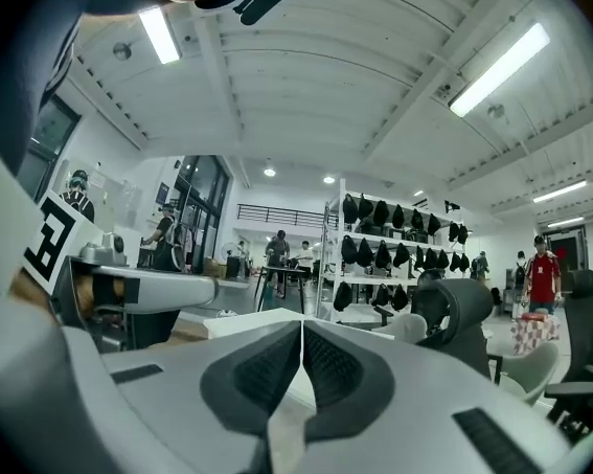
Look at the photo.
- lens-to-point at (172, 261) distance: 258 centimetres.
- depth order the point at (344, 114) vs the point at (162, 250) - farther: The point at (162, 250).
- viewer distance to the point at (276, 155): 223 centimetres.
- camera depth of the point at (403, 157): 212 centimetres.
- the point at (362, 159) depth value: 226 centimetres.
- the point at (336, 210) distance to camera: 206 centimetres.
